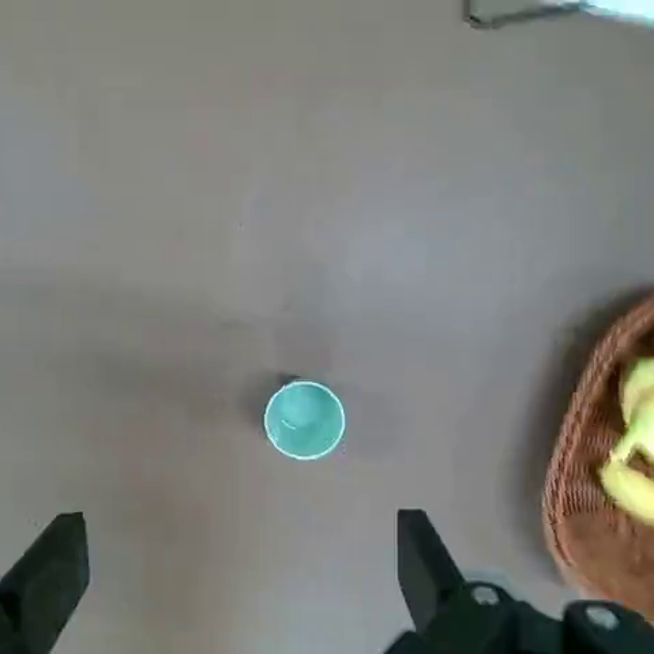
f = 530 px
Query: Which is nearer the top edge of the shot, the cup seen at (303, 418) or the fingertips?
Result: the cup seen at (303, 418)
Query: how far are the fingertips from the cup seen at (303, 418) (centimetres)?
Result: 43.1 centimetres
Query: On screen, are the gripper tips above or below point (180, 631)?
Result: above
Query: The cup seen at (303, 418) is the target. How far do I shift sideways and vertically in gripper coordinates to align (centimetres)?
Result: 3.7 centimetres right, 9.4 centimetres down
